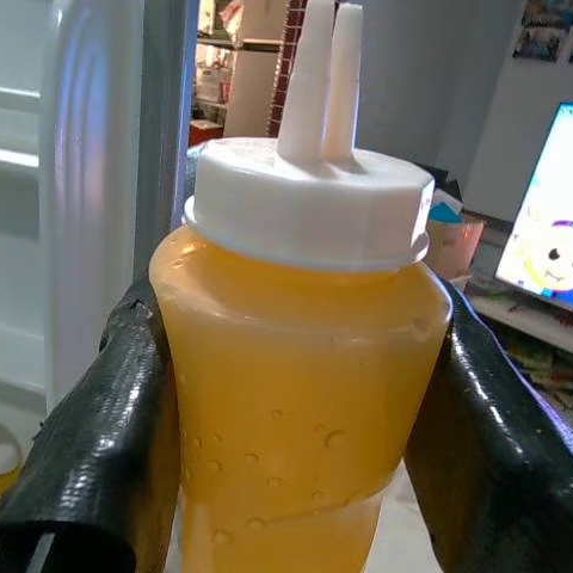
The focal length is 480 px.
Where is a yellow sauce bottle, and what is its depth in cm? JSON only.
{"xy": [306, 315], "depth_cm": 6.1}
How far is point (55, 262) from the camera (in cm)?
33.1
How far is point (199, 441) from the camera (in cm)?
7.4
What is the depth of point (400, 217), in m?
0.063
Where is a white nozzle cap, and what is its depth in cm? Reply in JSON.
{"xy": [4, 456], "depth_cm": 52.5}
